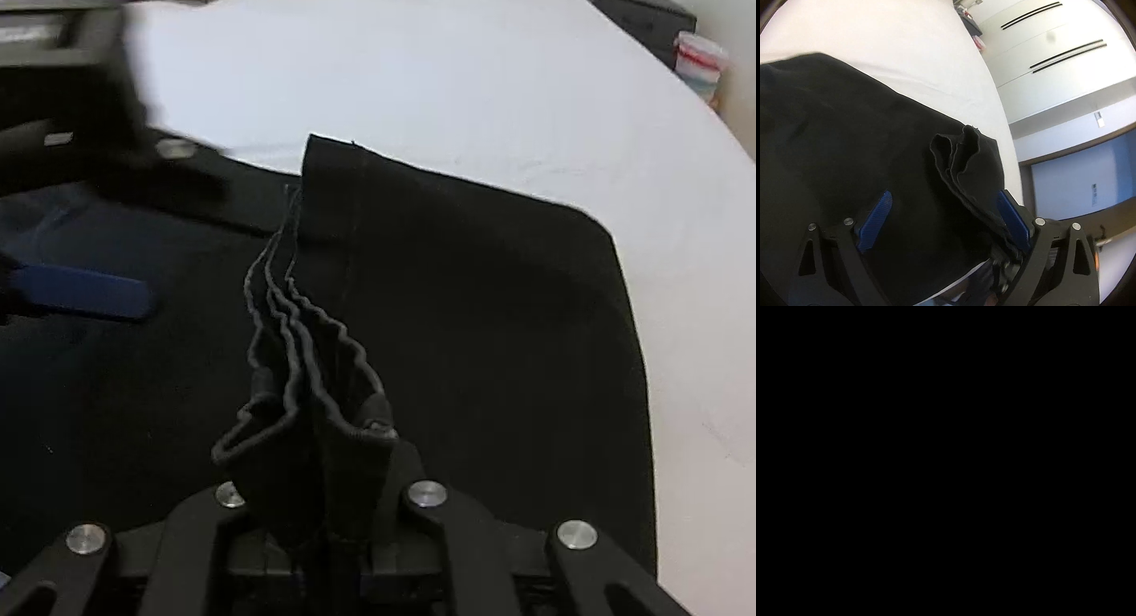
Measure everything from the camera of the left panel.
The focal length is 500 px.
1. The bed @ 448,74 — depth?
518 mm.
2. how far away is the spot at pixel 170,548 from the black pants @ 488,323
174 mm.
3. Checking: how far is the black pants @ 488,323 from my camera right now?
217 mm.
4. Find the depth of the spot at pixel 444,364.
204 mm.
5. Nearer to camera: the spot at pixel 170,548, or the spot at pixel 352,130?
The spot at pixel 170,548.
